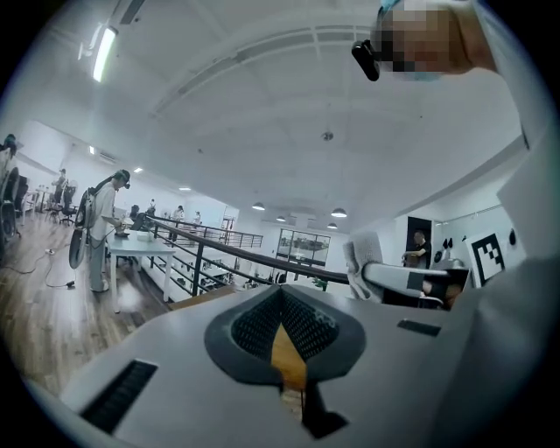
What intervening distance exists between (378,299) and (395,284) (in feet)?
0.152

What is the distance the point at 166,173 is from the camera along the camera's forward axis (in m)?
2.813

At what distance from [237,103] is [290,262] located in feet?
9.654

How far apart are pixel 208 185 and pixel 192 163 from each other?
40.48 inches

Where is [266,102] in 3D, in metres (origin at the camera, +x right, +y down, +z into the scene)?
(-0.213, -2.189, 1.959)

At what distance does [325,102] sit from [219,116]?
2215 millimetres

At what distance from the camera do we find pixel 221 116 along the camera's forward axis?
2344 mm

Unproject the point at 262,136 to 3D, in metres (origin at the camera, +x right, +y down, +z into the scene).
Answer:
(-0.353, -2.006, 2.794)

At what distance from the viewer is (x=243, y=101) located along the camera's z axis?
196.2cm

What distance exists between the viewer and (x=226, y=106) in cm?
207.9

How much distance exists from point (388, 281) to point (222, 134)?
3.877 metres

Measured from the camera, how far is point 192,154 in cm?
324.4

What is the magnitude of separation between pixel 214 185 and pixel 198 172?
2.891ft

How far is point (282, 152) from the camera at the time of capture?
3.211 metres

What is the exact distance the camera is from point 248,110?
2172 mm

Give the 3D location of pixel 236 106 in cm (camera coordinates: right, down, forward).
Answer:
(-81.9, -228.8, 208.1)

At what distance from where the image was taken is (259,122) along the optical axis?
2.419 metres

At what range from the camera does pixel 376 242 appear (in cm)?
15.7
